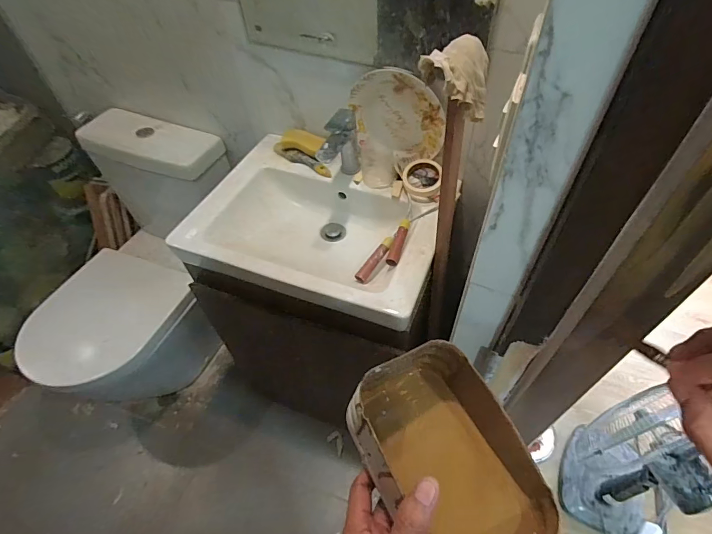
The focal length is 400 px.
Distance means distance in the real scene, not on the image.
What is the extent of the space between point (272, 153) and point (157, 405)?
1070 mm

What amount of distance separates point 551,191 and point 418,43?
0.637 metres

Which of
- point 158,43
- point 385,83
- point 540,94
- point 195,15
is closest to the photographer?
point 540,94

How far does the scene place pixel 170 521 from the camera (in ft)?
4.686

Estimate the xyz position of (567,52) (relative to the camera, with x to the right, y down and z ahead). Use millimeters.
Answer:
(123, -124, 219)

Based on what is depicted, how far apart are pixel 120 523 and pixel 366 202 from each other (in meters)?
1.331

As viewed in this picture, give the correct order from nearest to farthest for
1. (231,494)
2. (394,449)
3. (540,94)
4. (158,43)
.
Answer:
(540,94) < (394,449) < (158,43) < (231,494)

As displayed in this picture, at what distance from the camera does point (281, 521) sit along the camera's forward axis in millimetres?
1501

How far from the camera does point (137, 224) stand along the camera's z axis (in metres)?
1.576

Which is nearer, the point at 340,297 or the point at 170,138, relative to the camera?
the point at 340,297

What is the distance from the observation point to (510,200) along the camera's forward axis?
0.312 metres

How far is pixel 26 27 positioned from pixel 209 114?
532 millimetres

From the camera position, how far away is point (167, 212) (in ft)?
5.282

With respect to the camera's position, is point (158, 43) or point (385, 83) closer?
point (385, 83)

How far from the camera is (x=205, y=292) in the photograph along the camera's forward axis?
1.071 meters

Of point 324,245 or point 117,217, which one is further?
point 117,217

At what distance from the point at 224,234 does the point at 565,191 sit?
0.802 metres

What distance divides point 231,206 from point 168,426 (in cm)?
99.2

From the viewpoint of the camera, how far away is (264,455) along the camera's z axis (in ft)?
5.057

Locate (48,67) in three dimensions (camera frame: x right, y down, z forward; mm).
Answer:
(-895, -591, 1305)

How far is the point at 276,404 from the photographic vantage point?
1565 mm

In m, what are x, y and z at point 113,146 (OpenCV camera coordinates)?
(-0.680, -0.343, 1.235)

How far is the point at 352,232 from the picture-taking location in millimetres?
1042
